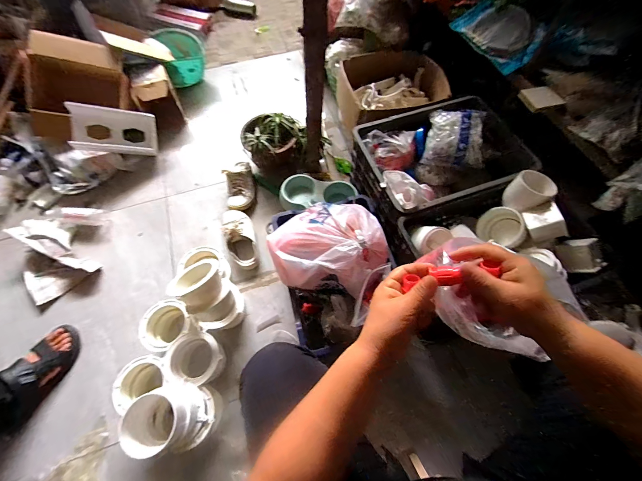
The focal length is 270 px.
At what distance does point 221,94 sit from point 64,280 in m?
1.090

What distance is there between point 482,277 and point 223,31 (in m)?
2.120

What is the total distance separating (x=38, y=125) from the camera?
1046mm

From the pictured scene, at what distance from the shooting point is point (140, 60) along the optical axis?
1.220m

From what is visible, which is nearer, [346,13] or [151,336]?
[151,336]

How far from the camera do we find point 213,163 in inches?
47.85

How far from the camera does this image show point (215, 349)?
742mm

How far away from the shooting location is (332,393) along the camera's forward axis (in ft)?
1.018

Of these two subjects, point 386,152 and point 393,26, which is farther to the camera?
point 393,26

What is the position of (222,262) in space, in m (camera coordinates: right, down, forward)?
(-0.320, 0.070, 0.883)

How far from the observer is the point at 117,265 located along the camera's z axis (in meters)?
0.969

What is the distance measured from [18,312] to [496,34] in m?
1.766

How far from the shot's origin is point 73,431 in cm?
75.1

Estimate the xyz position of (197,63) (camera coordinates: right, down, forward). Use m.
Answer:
(-0.624, -0.891, 1.374)

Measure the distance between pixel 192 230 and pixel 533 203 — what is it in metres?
1.123

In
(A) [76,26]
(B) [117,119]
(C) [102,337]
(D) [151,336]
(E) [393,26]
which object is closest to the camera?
(D) [151,336]

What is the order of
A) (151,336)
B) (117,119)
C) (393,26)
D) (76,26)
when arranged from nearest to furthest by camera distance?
(151,336)
(393,26)
(117,119)
(76,26)

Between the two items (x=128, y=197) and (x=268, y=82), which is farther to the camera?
(x=268, y=82)

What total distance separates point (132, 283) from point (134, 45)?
3.467 feet

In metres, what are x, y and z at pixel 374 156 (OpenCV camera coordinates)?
(0.178, -0.280, 0.909)

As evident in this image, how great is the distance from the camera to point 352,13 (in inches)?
42.99

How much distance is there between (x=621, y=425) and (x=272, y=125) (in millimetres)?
1128

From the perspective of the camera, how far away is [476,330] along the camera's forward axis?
45.0 cm
